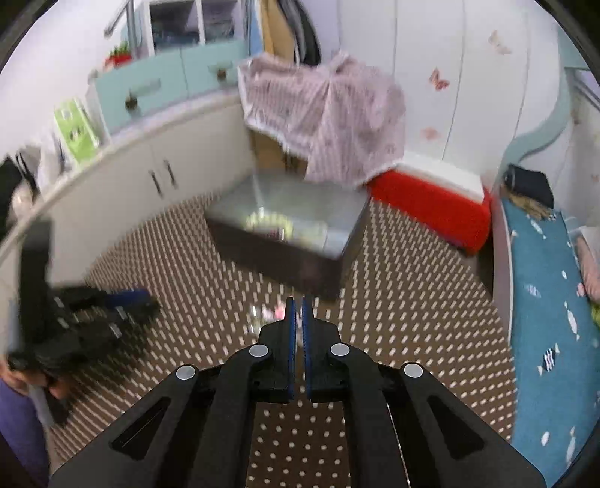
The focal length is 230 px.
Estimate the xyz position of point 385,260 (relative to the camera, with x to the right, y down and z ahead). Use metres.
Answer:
(0.101, 0.011, 0.248)

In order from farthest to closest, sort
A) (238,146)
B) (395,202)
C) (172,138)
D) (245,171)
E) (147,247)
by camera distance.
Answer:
1. (395,202)
2. (245,171)
3. (238,146)
4. (172,138)
5. (147,247)

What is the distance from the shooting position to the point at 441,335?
179 mm

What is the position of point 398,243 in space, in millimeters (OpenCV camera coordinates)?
(126, -8, 264)

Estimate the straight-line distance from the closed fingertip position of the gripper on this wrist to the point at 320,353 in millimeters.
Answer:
52

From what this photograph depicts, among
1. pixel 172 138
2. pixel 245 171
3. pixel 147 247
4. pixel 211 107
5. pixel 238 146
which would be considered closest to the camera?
pixel 147 247

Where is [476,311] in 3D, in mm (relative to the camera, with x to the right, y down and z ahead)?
(195, 66, 187)

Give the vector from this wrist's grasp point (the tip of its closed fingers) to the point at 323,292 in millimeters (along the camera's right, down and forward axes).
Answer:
(23, 2, 76)

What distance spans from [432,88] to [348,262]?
1.386 metres

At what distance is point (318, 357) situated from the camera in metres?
0.076

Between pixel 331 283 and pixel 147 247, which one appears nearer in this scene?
pixel 331 283

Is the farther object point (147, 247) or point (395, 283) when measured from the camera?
point (147, 247)

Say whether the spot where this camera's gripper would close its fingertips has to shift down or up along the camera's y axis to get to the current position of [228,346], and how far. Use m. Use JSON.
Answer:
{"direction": "down", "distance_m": 0.050}

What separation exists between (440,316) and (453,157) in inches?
54.61

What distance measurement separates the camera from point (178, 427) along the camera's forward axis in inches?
1.60

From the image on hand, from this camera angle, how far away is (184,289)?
0.768 feet

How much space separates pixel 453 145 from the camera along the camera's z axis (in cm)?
105.6

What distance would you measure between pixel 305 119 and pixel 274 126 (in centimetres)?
18.4

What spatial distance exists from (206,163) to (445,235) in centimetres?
128.7

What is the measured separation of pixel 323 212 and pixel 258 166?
3.271 feet

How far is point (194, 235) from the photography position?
29.7 centimetres

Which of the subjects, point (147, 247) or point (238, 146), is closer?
point (147, 247)

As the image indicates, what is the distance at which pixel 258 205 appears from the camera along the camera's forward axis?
30.0cm

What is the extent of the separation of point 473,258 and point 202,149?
1536 mm

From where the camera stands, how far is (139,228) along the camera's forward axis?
32.2cm

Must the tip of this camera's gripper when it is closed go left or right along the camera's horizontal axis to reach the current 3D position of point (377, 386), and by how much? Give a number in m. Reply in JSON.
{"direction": "right", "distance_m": 0.023}

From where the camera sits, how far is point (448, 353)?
16.5 cm
